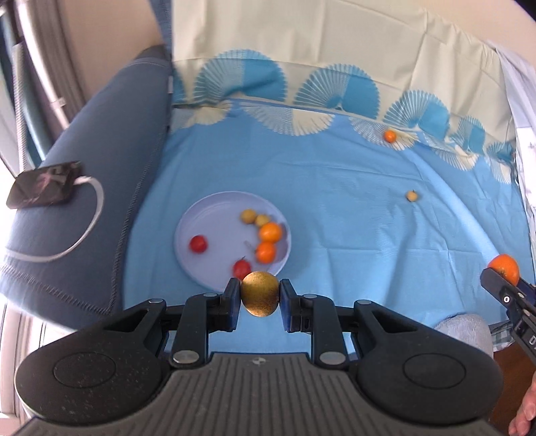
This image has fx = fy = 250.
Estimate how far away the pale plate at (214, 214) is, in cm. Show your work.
True span ~ 19.7 cm
Opposite edges: (175, 255), (286, 221)
Apparent span = sqrt((286 - 175)**2 + (255 - 221)**2) = 116 px
Distance from the camera = focal length * true span / apparent span = 250 * 19.7 / 116 = 42.5 cm
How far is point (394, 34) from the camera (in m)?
0.47
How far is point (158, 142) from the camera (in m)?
0.52
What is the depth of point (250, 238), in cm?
43.2
